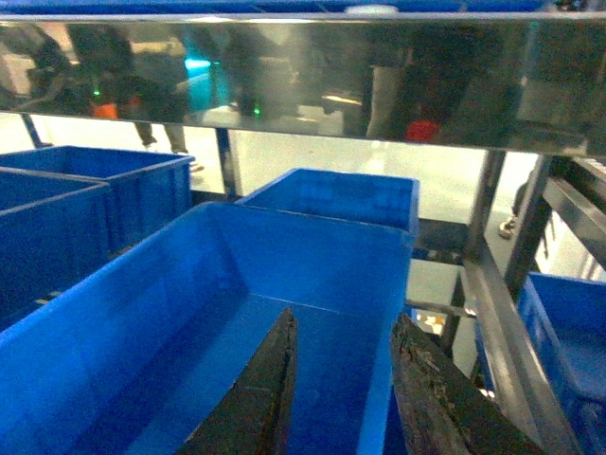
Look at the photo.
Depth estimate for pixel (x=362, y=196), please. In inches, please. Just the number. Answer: 38
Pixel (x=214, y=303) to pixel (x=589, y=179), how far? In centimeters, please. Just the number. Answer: 72
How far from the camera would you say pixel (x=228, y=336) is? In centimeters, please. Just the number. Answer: 56
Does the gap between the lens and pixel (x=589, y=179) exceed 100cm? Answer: No.
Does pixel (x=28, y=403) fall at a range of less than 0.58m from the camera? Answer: Yes.
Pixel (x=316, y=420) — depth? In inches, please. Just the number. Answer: 17
